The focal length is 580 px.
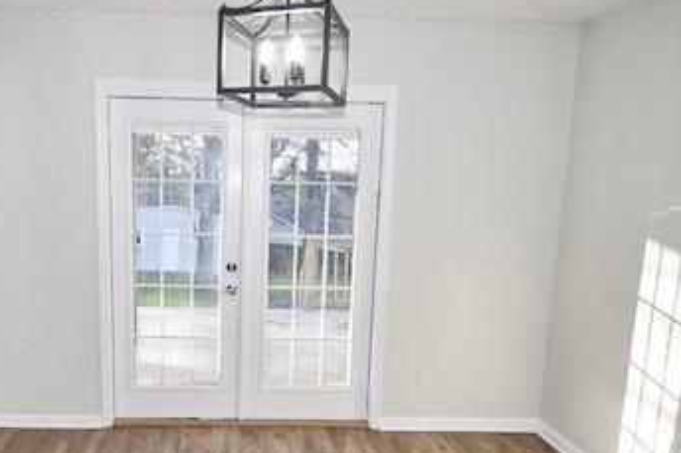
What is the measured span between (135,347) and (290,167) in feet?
5.07

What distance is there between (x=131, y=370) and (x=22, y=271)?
945mm

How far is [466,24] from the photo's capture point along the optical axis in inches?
151

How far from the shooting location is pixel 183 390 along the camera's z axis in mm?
3681

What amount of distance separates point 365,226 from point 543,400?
167 centimetres

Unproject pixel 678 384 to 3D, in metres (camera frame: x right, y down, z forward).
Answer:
(1.54, 0.76, 2.97)

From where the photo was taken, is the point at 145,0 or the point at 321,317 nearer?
the point at 145,0

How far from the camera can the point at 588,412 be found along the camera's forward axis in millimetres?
3596

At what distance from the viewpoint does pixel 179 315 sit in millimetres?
3666

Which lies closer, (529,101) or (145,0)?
(145,0)

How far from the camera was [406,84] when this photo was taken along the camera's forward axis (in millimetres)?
3794

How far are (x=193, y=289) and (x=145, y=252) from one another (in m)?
0.39

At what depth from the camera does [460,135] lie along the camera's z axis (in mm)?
3878

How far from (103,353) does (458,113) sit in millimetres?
2699

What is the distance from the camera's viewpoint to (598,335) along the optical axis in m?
3.56

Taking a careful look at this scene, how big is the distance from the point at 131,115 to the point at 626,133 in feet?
9.11

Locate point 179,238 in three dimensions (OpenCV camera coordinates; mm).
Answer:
(-1041, 79, 3612)

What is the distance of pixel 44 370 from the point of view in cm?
344

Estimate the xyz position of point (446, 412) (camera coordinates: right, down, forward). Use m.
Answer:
(0.68, 1.26, 3.97)

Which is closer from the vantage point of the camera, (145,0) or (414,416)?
(145,0)

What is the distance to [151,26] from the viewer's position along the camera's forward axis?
136 inches
